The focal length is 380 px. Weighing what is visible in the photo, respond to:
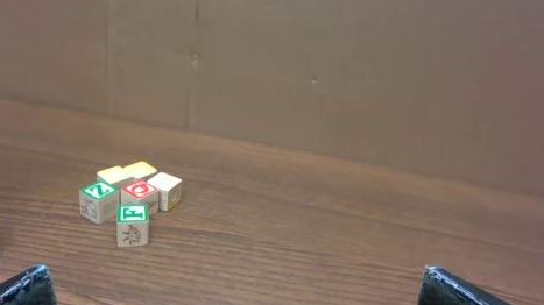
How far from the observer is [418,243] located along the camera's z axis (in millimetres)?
473

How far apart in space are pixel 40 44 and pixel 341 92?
1.717ft

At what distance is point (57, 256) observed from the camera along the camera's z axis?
13.24 inches

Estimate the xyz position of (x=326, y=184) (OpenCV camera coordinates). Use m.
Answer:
(0.079, 0.047, 0.568)

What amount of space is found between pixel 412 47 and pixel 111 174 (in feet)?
1.540

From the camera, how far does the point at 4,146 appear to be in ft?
1.635

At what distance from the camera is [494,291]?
0.418m

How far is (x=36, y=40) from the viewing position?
0.616 metres

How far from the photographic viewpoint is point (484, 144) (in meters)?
0.646

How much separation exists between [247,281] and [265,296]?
0.023m

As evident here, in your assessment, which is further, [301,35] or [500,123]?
[500,123]

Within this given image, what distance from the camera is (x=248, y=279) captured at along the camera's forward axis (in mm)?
360

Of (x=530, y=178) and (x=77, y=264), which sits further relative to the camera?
(x=530, y=178)

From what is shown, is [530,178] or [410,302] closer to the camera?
[410,302]

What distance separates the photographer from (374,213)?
1.693ft

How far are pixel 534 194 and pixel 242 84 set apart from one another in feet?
1.689

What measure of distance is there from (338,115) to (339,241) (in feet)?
0.834

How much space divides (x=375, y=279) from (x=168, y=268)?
0.686 feet

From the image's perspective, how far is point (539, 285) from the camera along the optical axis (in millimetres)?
442

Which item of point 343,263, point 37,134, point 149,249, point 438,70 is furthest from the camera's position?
point 438,70

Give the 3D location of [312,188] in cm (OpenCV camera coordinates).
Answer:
(5.6, 5.1, 54.9)

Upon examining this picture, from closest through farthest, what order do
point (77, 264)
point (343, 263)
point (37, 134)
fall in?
1. point (77, 264)
2. point (343, 263)
3. point (37, 134)

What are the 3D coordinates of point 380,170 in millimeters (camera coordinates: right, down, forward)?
(177, 30, 646)
